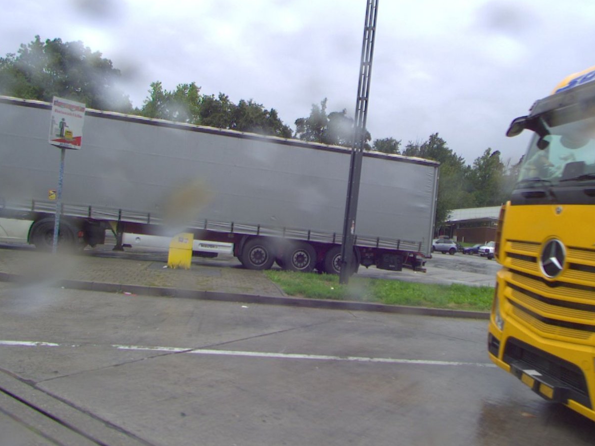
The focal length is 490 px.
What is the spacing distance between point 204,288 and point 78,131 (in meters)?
4.78

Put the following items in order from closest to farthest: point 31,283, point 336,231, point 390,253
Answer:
point 31,283
point 336,231
point 390,253

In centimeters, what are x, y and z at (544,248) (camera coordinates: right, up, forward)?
(239, -24, 470)

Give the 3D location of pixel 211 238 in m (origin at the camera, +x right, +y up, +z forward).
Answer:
(-2.61, -0.47, 15.19)

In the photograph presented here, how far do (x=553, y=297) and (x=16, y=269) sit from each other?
938cm

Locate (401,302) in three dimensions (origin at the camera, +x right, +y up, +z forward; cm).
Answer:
(217, -160, 1015)

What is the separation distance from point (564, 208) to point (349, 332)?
394cm

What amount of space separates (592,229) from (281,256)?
464 inches

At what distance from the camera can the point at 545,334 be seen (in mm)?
4557

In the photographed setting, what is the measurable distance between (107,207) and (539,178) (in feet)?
38.6

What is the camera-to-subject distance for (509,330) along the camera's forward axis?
5.13 meters

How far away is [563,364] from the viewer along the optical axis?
428cm

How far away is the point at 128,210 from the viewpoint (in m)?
14.1

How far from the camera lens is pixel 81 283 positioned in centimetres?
905

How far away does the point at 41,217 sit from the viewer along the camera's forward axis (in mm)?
14541

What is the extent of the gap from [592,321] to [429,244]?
39.3 ft

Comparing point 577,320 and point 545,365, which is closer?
point 577,320

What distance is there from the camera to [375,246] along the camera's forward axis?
50.9 feet

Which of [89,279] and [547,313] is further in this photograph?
[89,279]

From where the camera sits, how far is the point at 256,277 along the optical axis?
12.0 meters

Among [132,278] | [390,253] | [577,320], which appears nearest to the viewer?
[577,320]

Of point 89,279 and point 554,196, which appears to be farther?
point 89,279

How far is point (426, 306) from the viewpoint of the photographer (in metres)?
10.2
